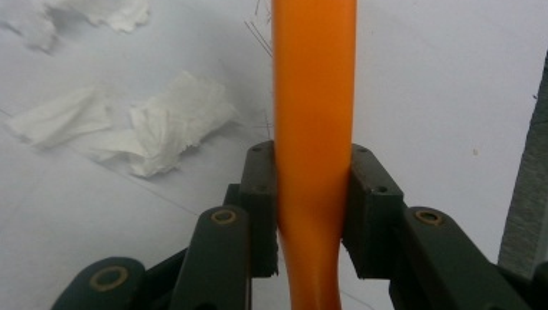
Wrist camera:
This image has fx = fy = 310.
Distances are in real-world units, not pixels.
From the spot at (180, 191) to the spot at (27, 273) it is 8 centimetres.
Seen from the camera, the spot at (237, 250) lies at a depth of 6 centimetres.
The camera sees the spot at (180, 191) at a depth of 17 centimetres.
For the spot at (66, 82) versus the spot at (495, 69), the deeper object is the spot at (495, 69).
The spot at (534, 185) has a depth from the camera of 105 centimetres.
